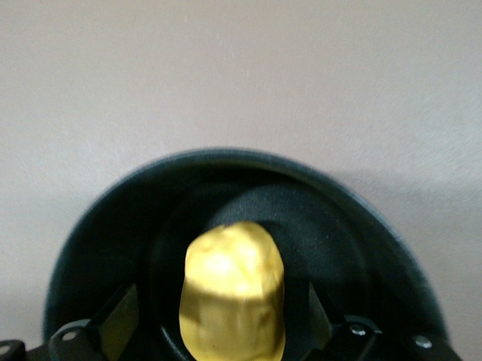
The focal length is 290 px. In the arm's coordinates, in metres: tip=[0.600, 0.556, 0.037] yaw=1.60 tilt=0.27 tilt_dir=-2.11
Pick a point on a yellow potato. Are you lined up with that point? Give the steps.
Yellow potato: pixel (233, 286)
Spot straight below the gripper: (223, 287)
Gap right in the image ≈ 0.008 m
Gap up in the image ≈ 0.004 m
Image right, in the arm's axes = (cos(yaw), sin(yaw)) = (cos(1.60), sin(1.60)) = (-0.029, 1.000)
Image up, in the arm's axes = (-sin(yaw), cos(yaw)) = (-1.000, -0.029)
Move = gap right × image right + gap up × image up = 0.008 × (-0.029, 1.000) + 0.004 × (-1.000, -0.029) = (-0.004, 0.008) m
Target = tip + move = (0.600, 0.556) + (-0.004, 0.008) = (0.596, 0.564) m
Length of the move = √((-0.004)² + 0.008²) = 0.009 m
Lined up (within 0.02 m)? 0.009 < 0.02, so yes
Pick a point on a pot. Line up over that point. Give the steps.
Pot: pixel (226, 162)
Spot straight below the gripper: (223, 287)
Gap right in the image ≈ 0.006 m
Gap up in the image ≈ 0.070 m
Image right, in the arm's axes = (cos(yaw), sin(yaw)) = (cos(1.60), sin(1.60)) = (-0.029, 1.000)
Image up, in the arm's axes = (-sin(yaw), cos(yaw)) = (-1.000, -0.029)
Move = gap right × image right + gap up × image up = 0.006 × (-0.029, 1.000) + 0.070 × (-1.000, -0.029) = (-0.070, 0.004) m
Target = tip + move = (0.600, 0.556) + (-0.070, 0.004) = (0.530, 0.560) m
Length of the move = √((-0.070)² + 0.004²) = 0.070 m
Lined up before the move (within 0.02 m)? 0.070 ≥ 0.02, so no
